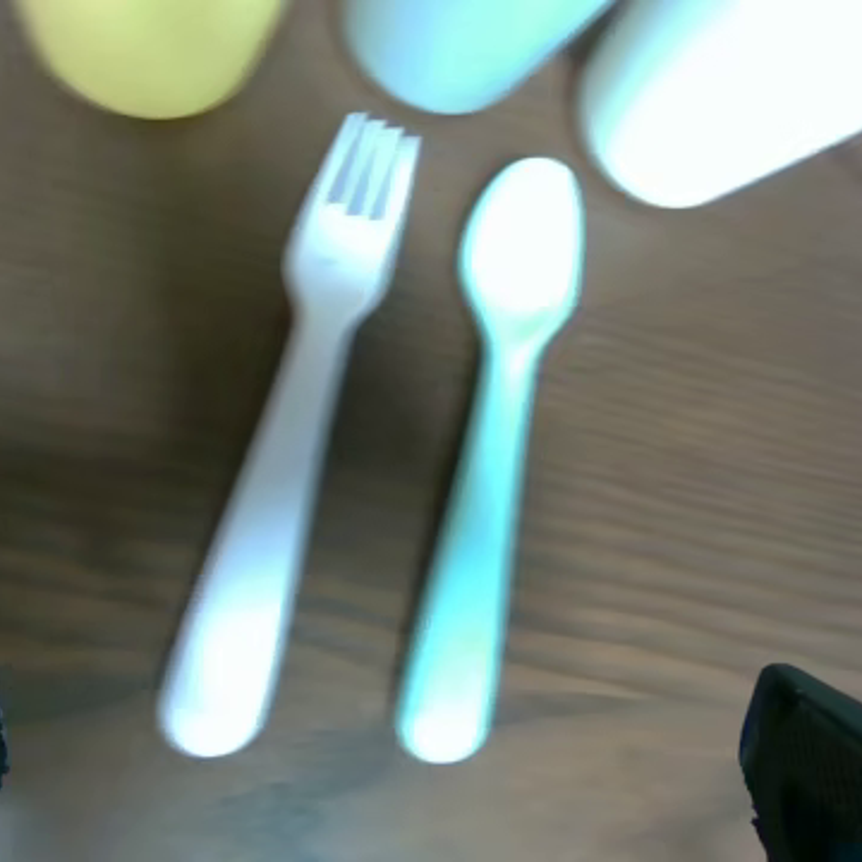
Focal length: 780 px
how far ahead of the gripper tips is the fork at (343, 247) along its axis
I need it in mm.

approx. 132 millimetres

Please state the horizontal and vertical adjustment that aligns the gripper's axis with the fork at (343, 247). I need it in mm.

left: 4 millimetres / up: 26 millimetres

